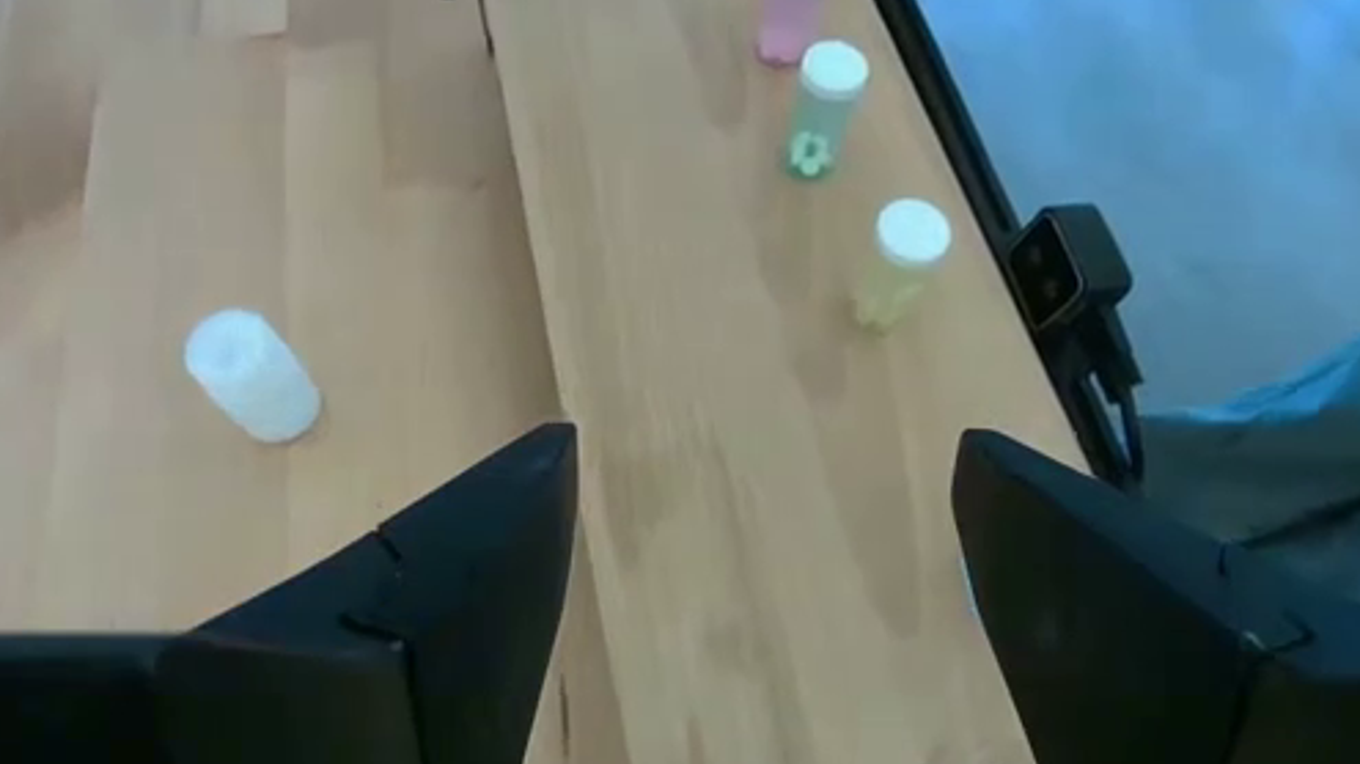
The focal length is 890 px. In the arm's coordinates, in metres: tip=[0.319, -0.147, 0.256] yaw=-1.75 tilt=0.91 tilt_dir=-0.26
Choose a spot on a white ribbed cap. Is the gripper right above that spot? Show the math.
White ribbed cap: pixel (910, 223)
Going straight down, the gripper lands at: (661, 723)
Error right in the image: about 0.084 m
Error up in the image: about 0.159 m
Image right, in the arm's axes = (cos(yaw), sin(yaw)) = (cos(-1.75), sin(-1.75)) = (-0.178, -0.984)
Image up, in the arm's axes = (-sin(yaw), cos(yaw)) = (0.984, -0.178)
Move = error right * image right + error up * image up = 0.084 * (-0.178, -0.984) + 0.159 * (0.984, -0.178) = (0.142, -0.111) m
New position = tip + move = (0.319, -0.147) + (0.142, -0.111) = (0.461, -0.258) m
Length of the move = sqrt(0.142^2 + (-0.111)^2) = 0.180 m
Lined up (within 0.02 m)? 0.180 >= 0.02, so no
